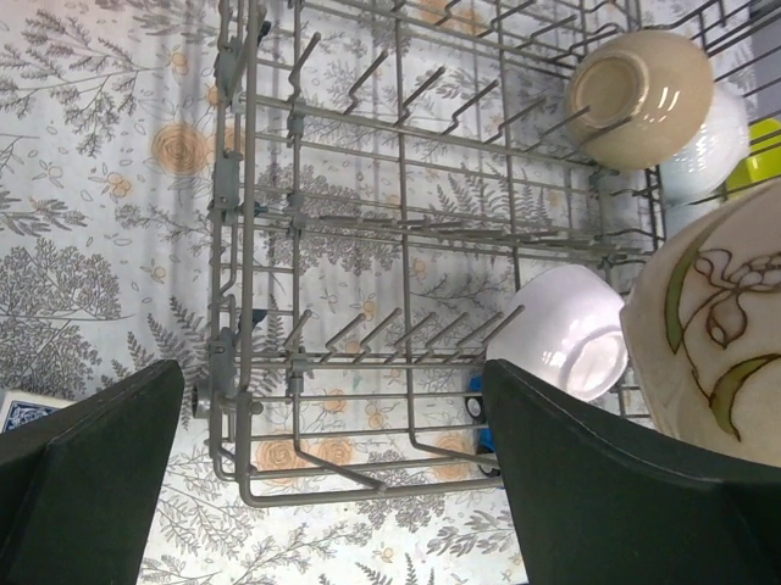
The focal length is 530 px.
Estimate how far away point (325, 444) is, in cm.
39.8
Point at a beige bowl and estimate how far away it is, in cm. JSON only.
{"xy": [643, 79], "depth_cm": 39.8}
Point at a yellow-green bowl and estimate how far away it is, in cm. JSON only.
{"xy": [765, 165], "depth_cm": 63.1}
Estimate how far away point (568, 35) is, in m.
0.566
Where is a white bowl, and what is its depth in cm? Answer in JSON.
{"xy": [697, 170], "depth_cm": 44.7}
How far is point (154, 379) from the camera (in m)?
0.126
